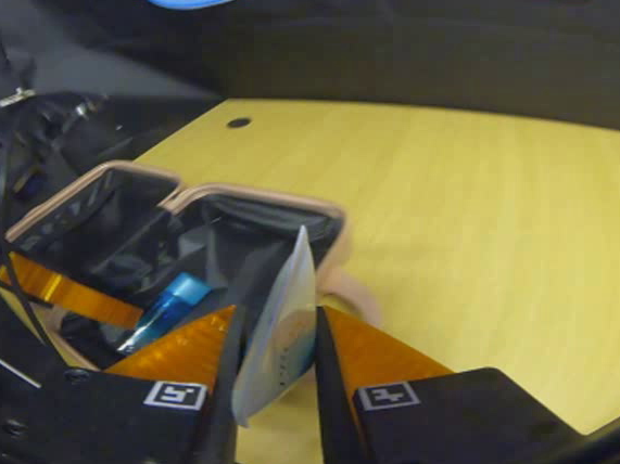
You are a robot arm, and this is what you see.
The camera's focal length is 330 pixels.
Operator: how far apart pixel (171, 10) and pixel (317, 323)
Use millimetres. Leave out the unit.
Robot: 669
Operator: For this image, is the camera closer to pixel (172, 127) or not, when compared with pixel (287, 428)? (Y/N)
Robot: N
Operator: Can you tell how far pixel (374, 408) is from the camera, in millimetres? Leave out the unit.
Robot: 70
